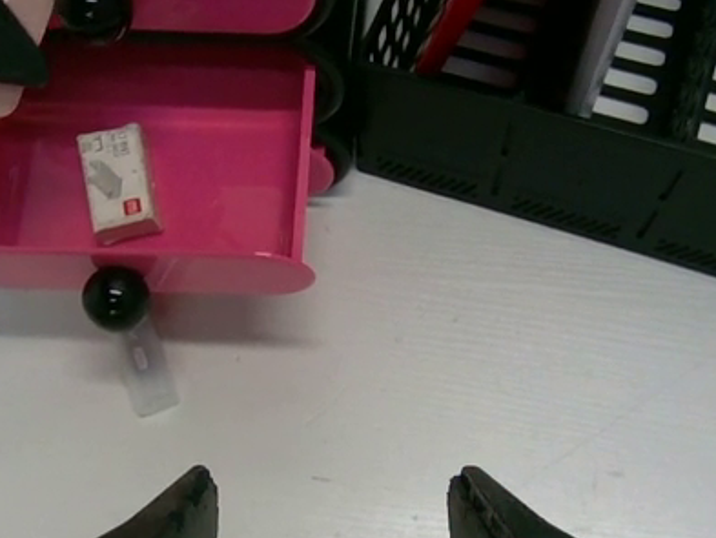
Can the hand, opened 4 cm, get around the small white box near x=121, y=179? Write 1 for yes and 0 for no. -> 1
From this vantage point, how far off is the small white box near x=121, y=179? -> Around 34.1 cm.
